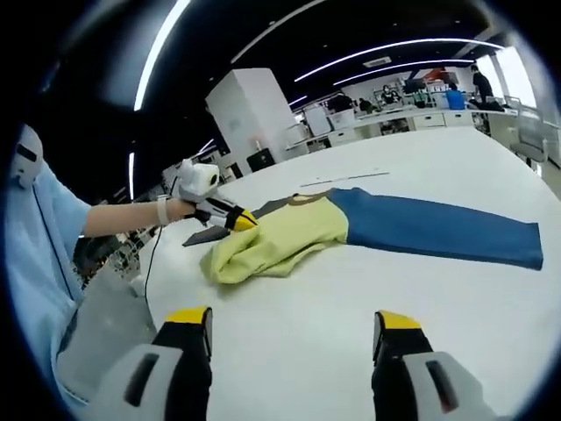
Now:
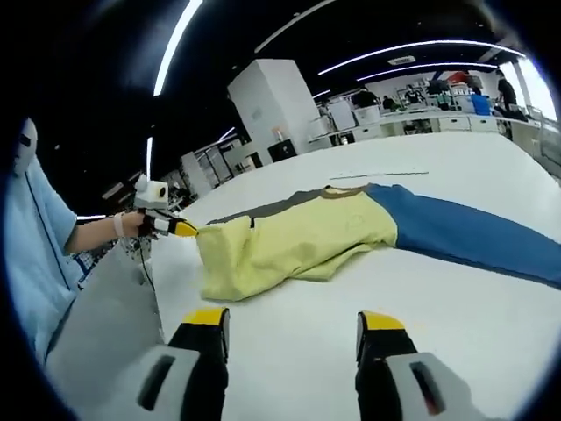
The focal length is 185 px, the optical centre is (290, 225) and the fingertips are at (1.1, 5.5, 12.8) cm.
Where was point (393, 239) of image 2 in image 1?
[344, 236]
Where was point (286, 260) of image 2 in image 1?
[252, 261]
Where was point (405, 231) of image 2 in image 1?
[356, 228]
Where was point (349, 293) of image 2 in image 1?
[308, 287]
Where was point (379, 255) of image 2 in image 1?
[332, 252]
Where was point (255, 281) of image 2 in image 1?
[227, 280]
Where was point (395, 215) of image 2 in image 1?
[349, 215]
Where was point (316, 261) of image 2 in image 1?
[276, 260]
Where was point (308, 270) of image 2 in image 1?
[269, 268]
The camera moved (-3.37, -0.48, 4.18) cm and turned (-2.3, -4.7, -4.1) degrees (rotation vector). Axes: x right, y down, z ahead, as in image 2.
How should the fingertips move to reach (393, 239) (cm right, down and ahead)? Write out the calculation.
Same point in image 1: (344, 236)
Lens distortion: too large to triangulate
Depth ≈ 21.4 cm
Right of the camera ≈ 13.3 cm
Down from the camera ≈ 1.7 cm
Offset = (right, down, depth) − fingertips = (13.3, 1.7, 21.4) − (1.1, 5.5, 12.8) = (12.2, -3.8, 8.6) cm
Between the fingers? no
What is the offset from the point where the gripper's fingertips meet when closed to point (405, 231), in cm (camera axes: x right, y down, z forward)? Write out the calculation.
Same point in image 1: (356, 228)
Lens distortion: too large to triangulate
Depth ≈ 21.0 cm
Right of the camera ≈ 15.1 cm
Down from the camera ≈ 0.7 cm
Offset = (right, down, depth) − fingertips = (15.1, 0.7, 21.0) − (1.1, 5.5, 12.8) = (14.0, -4.8, 8.2) cm
Between the fingers? no
